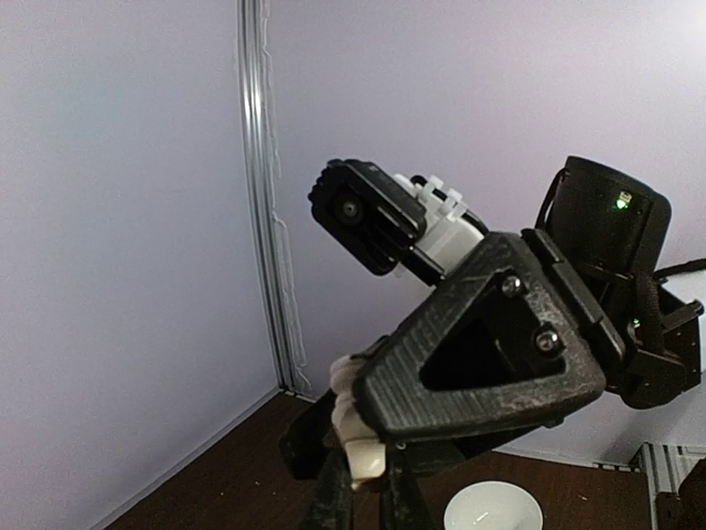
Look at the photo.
1. is the surface at (453, 87) more distant from the lens than the surface at (483, 324)
yep
2. What distance is the surface at (597, 341) from the camera at?
approx. 11.1 centimetres
3. If I'm looking through this camera, how far away is the surface at (400, 338)?
approx. 8.5 centimetres
